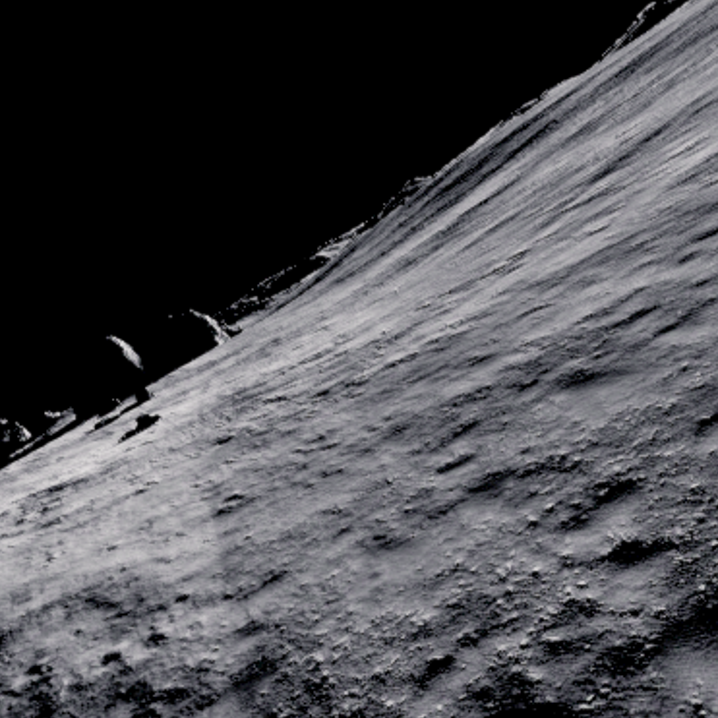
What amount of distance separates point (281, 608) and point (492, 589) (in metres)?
3.80

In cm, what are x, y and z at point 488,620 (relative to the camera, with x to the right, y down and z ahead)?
(138, 278, 626)

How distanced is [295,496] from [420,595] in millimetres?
5789

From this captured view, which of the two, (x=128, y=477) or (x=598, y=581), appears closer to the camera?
(x=598, y=581)

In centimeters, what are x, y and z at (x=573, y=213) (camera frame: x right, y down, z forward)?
(761, -503, 2158)

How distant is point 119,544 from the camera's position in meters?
15.9

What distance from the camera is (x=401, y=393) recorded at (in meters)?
14.8

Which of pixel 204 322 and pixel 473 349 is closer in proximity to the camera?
pixel 473 349

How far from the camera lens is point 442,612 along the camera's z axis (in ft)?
22.4

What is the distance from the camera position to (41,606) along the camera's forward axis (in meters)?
14.6

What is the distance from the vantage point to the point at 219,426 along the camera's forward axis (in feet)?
78.1

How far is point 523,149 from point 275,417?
169ft

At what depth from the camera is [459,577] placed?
7187 mm

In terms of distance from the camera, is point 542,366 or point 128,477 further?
point 128,477

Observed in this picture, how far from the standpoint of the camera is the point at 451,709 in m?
5.54

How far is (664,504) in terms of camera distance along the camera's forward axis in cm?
612

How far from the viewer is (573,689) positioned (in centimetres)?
491

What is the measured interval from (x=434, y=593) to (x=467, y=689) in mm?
1640

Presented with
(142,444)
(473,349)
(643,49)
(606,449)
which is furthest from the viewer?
(643,49)

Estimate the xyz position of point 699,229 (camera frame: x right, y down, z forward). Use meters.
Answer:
(6.98, -2.62, 12.26)

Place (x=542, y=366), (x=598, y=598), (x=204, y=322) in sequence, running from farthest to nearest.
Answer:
(x=204, y=322) > (x=542, y=366) > (x=598, y=598)

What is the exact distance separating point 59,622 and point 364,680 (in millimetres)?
9439

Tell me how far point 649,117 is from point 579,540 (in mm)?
30000
